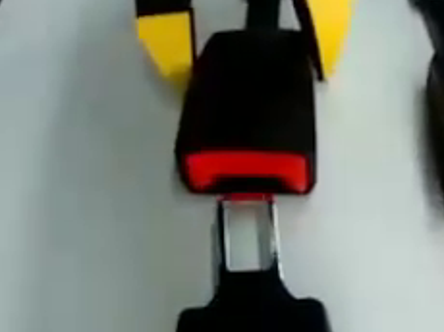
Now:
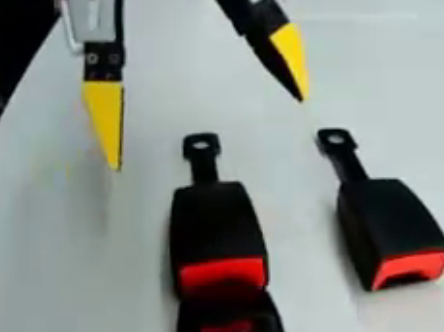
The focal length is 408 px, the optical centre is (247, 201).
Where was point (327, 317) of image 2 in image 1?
[390, 242]
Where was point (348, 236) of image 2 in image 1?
[436, 129]
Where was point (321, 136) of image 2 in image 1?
out of view
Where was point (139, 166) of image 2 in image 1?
hidden
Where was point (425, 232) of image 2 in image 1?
out of view
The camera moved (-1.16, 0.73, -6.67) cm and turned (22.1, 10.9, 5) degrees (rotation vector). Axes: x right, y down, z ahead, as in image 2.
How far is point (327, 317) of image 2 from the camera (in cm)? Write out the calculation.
Match in image 1: (390, 242)
Lens distortion: too large to triangulate
Estimated depth ≈ 20.8 cm
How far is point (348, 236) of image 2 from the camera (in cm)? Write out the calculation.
Match in image 1: (436, 129)
Lens distortion: too large to triangulate
Estimated depth ≈ 23.8 cm
